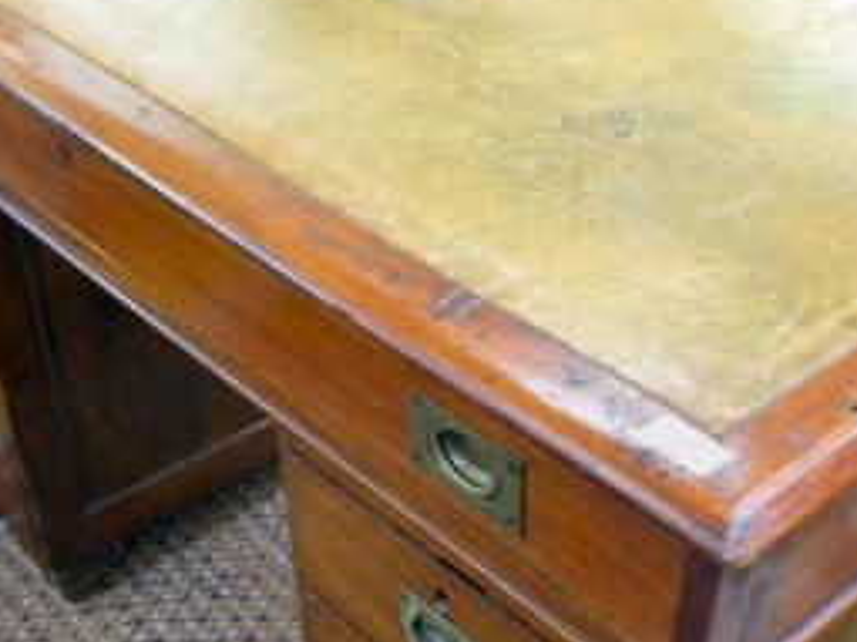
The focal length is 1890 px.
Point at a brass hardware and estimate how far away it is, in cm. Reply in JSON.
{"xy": [468, 462], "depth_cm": 122.9}
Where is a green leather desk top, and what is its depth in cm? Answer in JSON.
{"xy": [576, 105], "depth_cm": 139.1}
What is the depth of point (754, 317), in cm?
119.1
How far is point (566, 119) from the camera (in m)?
1.373
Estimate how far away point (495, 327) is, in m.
1.180
